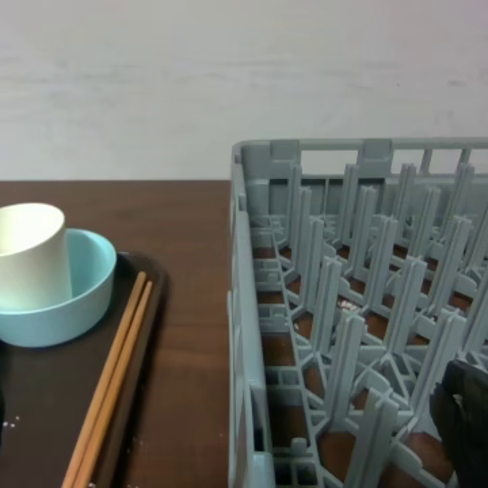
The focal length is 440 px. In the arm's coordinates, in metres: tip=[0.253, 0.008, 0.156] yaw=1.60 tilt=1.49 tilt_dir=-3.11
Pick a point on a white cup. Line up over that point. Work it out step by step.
White cup: pixel (12, 239)
Where the gripper would land: below the image
Gap right in the image ≈ -0.161 m
Gap up in the image ≈ 0.237 m
Image right, in the arm's axes = (cos(yaw), sin(yaw)) = (cos(1.60), sin(1.60)) = (-0.029, 1.000)
Image up, in the arm's axes = (-sin(yaw), cos(yaw)) = (-1.000, -0.029)
Move = gap right × image right + gap up × image up = -0.161 × (-0.029, 1.000) + 0.237 × (-1.000, -0.029) = (-0.232, -0.168) m
Target = tip + move = (0.253, 0.008) + (-0.232, -0.168) = (0.021, -0.160) m
Distance to move = √((-0.232)² + (-0.168)²) = 0.286 m
Already lined up (within 0.02 m)? 0.286 ≥ 0.02, so no
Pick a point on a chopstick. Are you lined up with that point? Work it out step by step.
Chopstick: pixel (114, 353)
Where the gripper would land: below the image
Gap right in the image ≈ -0.080 m
Gap up in the image ≈ 0.179 m
Image right, in the arm's axes = (cos(yaw), sin(yaw)) = (cos(1.60), sin(1.60)) = (-0.029, 1.000)
Image up, in the arm's axes = (-sin(yaw), cos(yaw)) = (-1.000, -0.029)
Move = gap right × image right + gap up × image up = -0.080 × (-0.029, 1.000) + 0.179 × (-1.000, -0.029) = (-0.177, -0.085) m
Target = tip + move = (0.253, 0.008) + (-0.177, -0.085) = (0.076, -0.077) m
Distance to move = √((-0.177)² + (-0.085)²) = 0.196 m
Lined up (within 0.02 m)? 0.196 ≥ 0.02, so no
